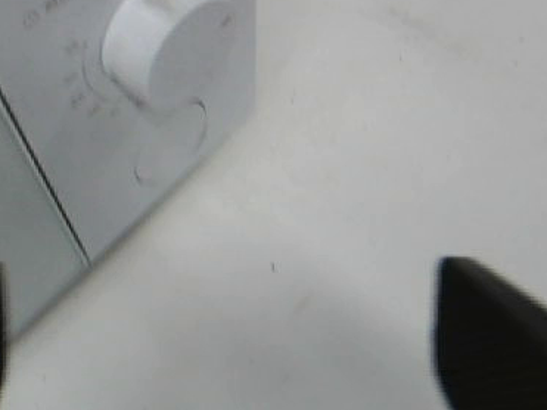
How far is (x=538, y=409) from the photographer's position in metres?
0.084

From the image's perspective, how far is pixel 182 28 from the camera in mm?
196

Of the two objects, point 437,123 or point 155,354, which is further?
point 437,123

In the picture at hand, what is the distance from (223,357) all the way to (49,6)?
0.506ft

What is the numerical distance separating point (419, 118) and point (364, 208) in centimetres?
5.3

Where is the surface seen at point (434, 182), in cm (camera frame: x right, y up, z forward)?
(6.7, 1.0, 31.3)

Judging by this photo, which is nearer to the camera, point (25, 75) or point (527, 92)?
point (25, 75)

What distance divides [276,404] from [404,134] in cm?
13.0

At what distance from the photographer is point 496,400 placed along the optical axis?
82mm

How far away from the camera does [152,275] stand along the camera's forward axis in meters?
0.296

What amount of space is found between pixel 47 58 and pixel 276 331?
0.475ft

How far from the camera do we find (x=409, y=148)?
0.323m

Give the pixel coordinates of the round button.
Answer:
[167,145]

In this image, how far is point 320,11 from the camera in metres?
0.366

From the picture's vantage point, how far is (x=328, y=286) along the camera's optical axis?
292 millimetres

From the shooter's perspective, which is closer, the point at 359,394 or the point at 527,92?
the point at 359,394

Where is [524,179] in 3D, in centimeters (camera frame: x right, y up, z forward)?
(10.3, 1.1, 31.1)

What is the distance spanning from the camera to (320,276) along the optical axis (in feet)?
0.967
